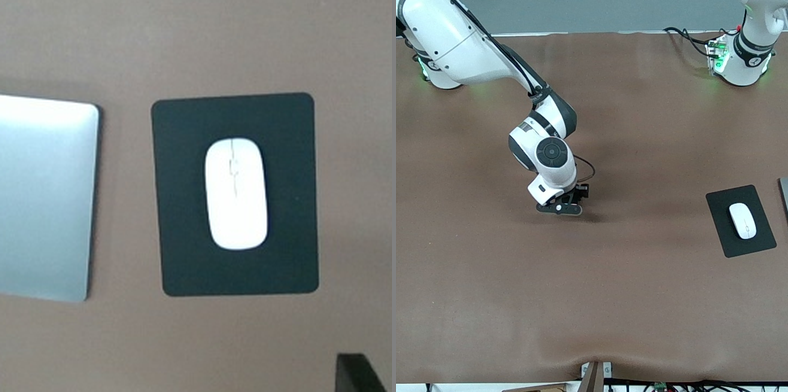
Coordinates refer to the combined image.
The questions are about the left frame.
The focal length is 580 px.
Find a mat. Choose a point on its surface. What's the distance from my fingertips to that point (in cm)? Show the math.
Where the fingertips would meet: at (165, 382), depth ≈ 16.4 cm
Mat: at (184, 246), depth ≈ 60.9 cm
Forward = object depth - fingertip depth = 60.9 - 16.4 = 44.5 cm
Right of the fingertips ≈ -0.8 cm
Down from the fingertips ≈ 2.4 cm
Distance = √(forward² + right² + down²) = √(44.5² + (-0.8)² + 2.4²) = 44.6 cm
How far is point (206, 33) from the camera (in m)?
0.578
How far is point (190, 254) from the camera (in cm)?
61.0
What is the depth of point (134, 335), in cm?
62.7
